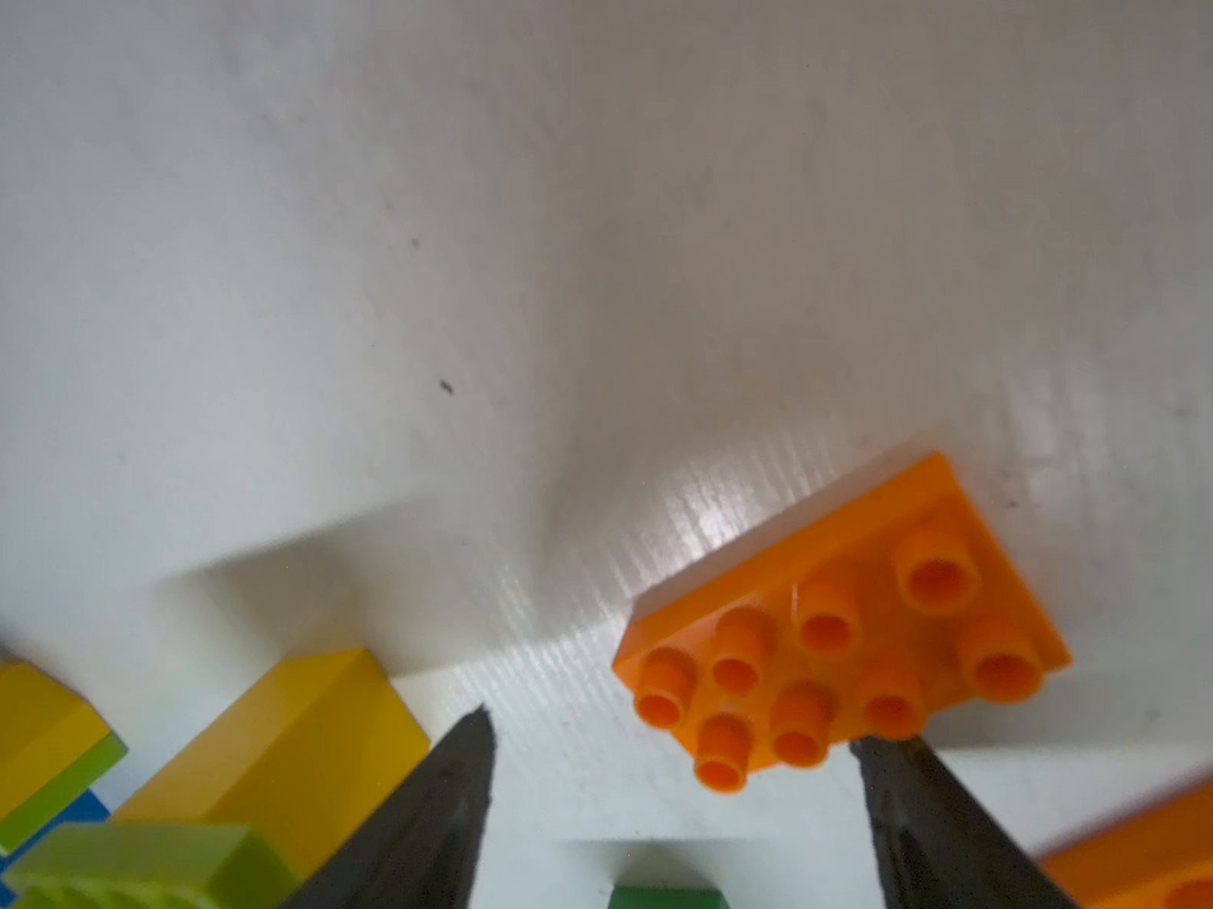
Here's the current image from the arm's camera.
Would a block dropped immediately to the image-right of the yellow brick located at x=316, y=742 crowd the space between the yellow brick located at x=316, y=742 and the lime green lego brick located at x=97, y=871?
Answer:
no
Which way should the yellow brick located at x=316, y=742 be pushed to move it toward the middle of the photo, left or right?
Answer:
right
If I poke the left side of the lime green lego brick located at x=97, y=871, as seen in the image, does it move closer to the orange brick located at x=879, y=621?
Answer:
yes
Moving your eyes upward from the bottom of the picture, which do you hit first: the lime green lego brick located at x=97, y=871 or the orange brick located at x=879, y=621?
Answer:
the lime green lego brick
